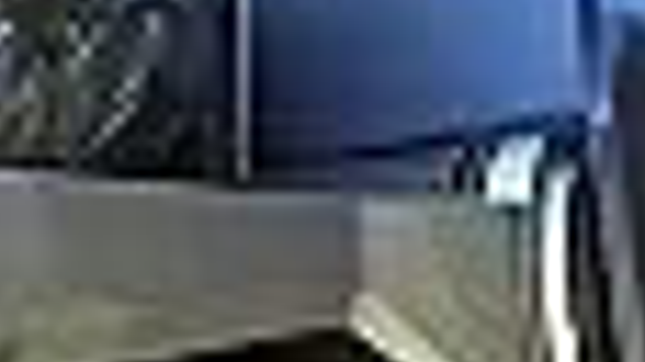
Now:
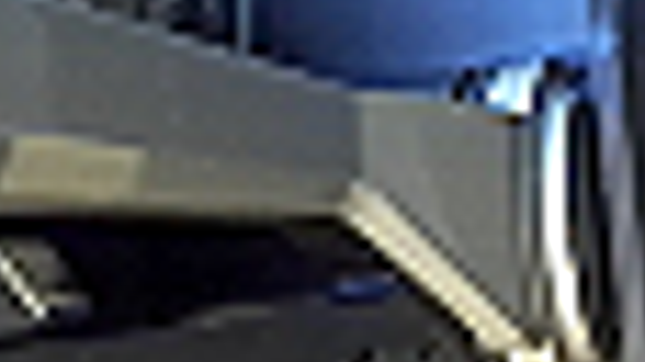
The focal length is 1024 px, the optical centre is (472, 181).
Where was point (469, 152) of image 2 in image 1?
[470, 245]
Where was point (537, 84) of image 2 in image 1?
[537, 164]
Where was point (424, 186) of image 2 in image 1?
[425, 286]
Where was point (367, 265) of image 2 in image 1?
out of view
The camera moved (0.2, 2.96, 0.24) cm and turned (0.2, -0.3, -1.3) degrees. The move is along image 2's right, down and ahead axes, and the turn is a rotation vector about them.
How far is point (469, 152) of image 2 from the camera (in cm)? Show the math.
Same point in image 1: (470, 245)
Lens distortion: small
Without the rotation = (470, 245) rotated by (-0.2, 0.3, 1.3) degrees = (474, 249)
Parallax in y = 249 - 152 = 97 px
Pixels from centre = 249 - 181 = 68 px
Depth = (focal length · move down - pixels from centre · move ahead) / parallax = (1024 · 2.96 - 68 · 0.24) / 97 = (3031.04 - 16.32) / 97 = 3014.72 / 97 = 31.1 cm
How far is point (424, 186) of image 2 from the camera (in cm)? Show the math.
Same point in image 1: (425, 286)
Lens distortion: small
Without the rotation = (425, 286) rotated by (-0.2, 0.3, 1.3) degrees = (428, 289)
Parallax in y = 289 - 186 = 103 px
Pixels from centre = 289 - 181 = 108 px
Depth = (focal length · move down - pixels from centre · move ahead) / parallax = (1024 · 2.96 - 108 · 0.24) / 103 = (3031.04 - 25.92) / 103 = 3005.12 / 103 = 29.2 cm
